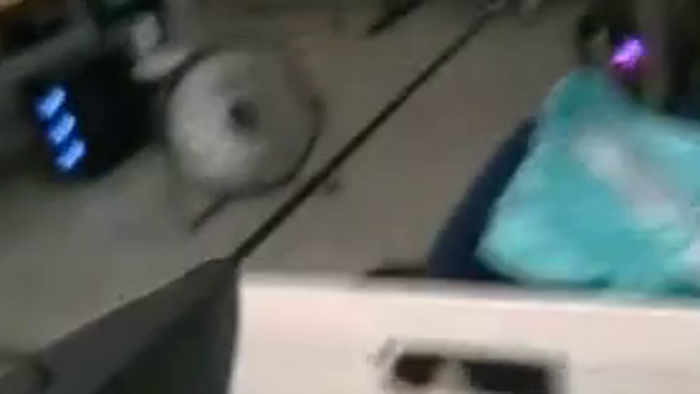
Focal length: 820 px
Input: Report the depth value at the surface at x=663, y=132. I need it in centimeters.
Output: Looks like 55.5 cm.
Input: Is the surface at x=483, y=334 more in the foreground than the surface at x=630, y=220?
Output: Yes.
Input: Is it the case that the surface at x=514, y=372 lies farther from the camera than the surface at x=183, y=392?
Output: Yes.
